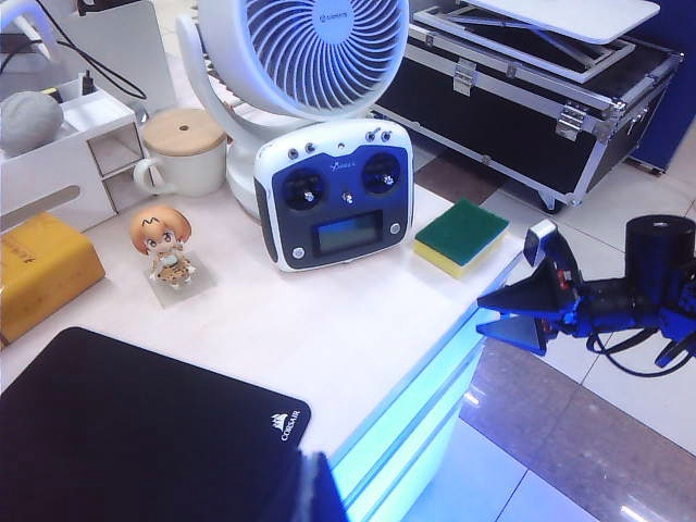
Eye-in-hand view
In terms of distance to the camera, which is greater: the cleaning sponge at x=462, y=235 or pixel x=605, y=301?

The cleaning sponge at x=462, y=235

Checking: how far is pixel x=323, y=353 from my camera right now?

499 mm

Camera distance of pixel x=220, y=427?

438 mm

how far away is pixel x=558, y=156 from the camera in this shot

1691 mm

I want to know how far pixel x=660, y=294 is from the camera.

481 mm

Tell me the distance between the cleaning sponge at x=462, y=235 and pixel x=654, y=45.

1707 mm

